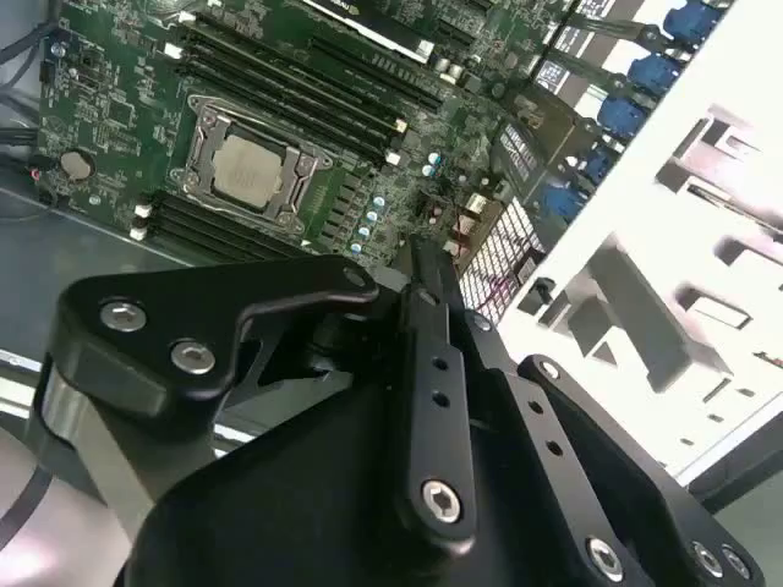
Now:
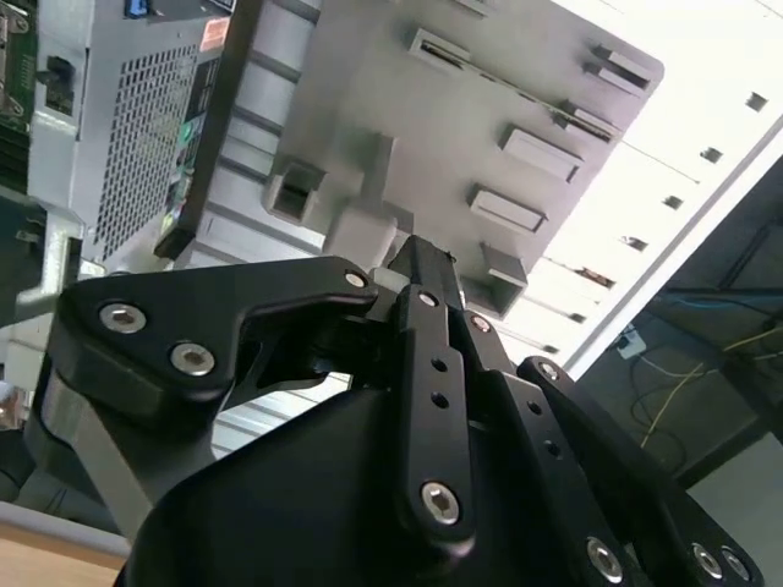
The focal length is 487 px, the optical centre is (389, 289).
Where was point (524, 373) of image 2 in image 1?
on the gripper
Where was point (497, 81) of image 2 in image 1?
[734, 210]
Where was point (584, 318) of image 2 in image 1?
[755, 393]
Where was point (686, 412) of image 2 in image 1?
hidden
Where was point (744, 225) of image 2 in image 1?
out of view
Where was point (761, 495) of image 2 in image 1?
out of view
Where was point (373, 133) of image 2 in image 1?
[611, 248]
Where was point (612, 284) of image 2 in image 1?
out of view
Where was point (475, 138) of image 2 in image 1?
[700, 253]
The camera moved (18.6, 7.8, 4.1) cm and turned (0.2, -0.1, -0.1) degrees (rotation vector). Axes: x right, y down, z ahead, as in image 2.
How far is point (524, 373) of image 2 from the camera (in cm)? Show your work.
Match in image 1: it moves with the camera, so can't triangulate
Estimated depth ≈ 12.3 cm
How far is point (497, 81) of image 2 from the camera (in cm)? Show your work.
Match in image 1: (734, 210)
Lens distortion: small
Corrected for the turn = (734, 210) rotated by (-0.2, 0.1, 0.1) degrees = (735, 212)
Parallax in x = 735 - 497 = 238 px
Pixels from centre = 735 - 389 = 346 px
Depth = (focal length × move right - pixels from centre × move ahead) / parallax = (487 × 18.6 - 346 × 4.1) / 238 = (9058.2 - 1418.6) / 238 = 7639.6 / 238 = 32.1 cm
